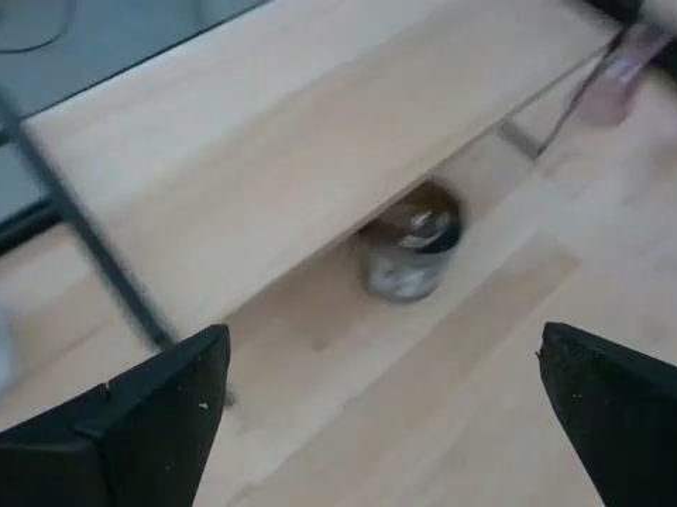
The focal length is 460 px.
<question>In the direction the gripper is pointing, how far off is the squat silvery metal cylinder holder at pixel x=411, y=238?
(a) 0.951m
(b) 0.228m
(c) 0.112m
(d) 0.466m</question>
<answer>(b)</answer>
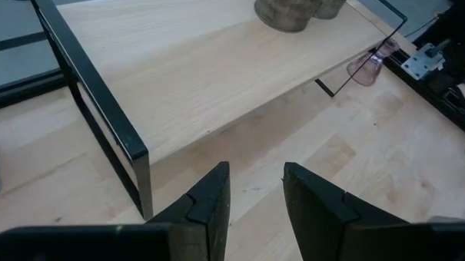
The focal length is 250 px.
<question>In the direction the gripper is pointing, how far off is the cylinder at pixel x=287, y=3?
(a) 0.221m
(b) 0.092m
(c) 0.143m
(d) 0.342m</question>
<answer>(a)</answer>
